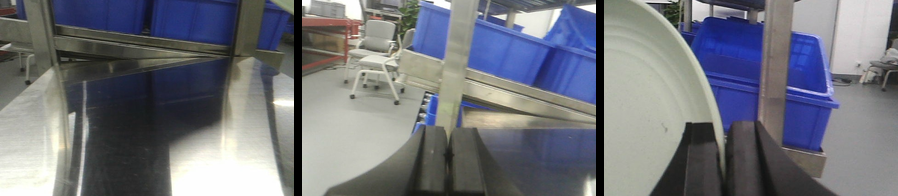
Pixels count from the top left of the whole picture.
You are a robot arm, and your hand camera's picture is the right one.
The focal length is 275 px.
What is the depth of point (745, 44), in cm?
103.9
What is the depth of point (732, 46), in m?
1.04
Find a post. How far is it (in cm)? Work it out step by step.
Location: (779, 36)
Endpoints: (762, 42), (789, 43)
Size in the image = √((789 − 762)² + (43 − 42)²) = 27 px
Real size ≈ 6.3 cm
Distance = focal length × real size ÷ size in the image = 275 × 6.3 ÷ 27 = 64.2 cm
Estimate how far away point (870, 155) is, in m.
2.17
